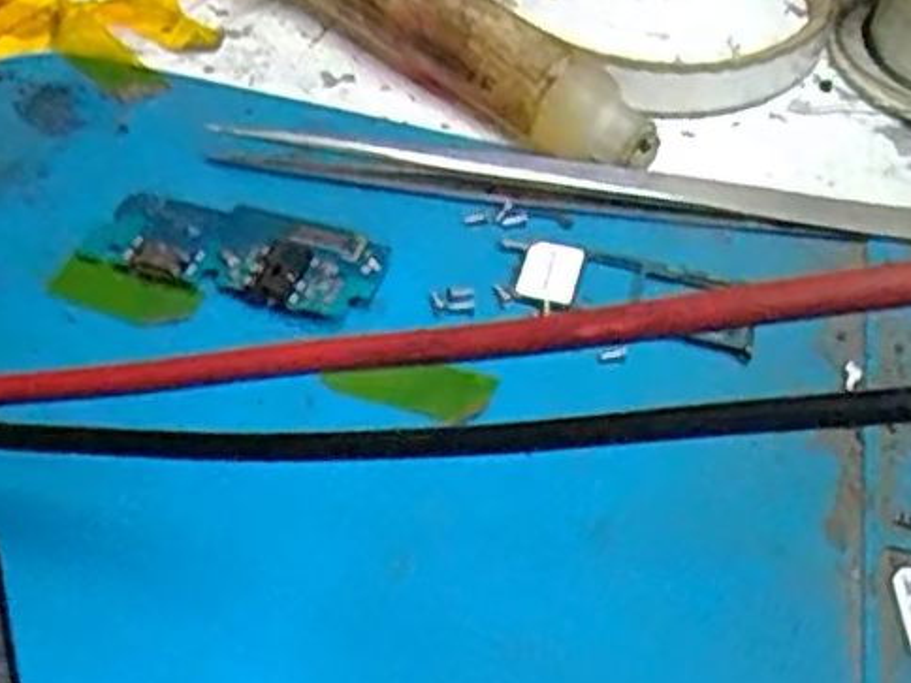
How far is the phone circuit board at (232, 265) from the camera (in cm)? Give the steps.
Endpoints: (98, 229), (377, 293)
Real size ≈ 4.5 cm
Apparent size = √((377 − 98)² + (293 − 229)²) = 286 px
Focal length ≈ 1150 px
Distance = focal length × real size ÷ apparent size = 1150 × 4.5 ÷ 286 = 18.1 cm
